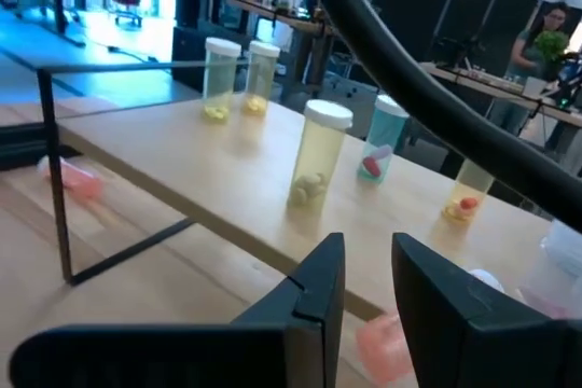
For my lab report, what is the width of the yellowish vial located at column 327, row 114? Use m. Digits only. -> 0.023
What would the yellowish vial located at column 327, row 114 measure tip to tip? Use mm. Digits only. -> 65
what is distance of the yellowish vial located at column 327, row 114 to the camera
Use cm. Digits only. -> 18.4
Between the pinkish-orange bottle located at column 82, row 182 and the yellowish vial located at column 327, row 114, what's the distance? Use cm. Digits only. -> 36.7
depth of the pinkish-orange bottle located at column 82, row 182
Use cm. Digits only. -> 40.1
